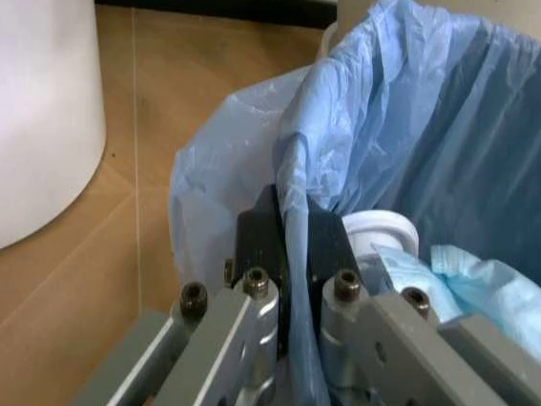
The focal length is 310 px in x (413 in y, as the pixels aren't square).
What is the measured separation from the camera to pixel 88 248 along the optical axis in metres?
0.414

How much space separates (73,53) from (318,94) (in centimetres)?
35.8

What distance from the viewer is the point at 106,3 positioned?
707mm

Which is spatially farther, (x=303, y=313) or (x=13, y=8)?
(x=13, y=8)

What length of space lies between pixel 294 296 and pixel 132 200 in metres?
0.437

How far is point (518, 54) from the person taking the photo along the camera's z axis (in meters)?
0.170

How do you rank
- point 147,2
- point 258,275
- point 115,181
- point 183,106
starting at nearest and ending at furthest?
point 258,275
point 115,181
point 183,106
point 147,2

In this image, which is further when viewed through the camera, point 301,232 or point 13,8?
point 13,8

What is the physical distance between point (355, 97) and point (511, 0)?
38.0cm

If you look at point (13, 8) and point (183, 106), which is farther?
point (183, 106)

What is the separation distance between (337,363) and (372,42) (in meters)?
0.105

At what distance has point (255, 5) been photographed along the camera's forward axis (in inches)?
32.47

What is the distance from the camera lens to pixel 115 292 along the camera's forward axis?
1.300 feet

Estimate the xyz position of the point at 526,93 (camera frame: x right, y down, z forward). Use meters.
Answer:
(0.143, -0.046, 0.176)

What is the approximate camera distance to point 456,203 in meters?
0.214

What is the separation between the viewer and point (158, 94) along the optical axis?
0.606 m

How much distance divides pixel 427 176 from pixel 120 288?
374 millimetres

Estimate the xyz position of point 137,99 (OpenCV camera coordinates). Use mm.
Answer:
(-256, -149, 582)

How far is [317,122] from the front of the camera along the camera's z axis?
4.78 inches

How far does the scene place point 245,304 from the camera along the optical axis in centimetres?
8.2

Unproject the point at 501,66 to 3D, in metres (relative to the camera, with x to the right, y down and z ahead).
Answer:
(0.128, -0.057, 0.173)

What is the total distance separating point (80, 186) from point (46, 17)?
0.193 m

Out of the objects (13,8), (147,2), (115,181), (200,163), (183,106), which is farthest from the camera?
(147,2)
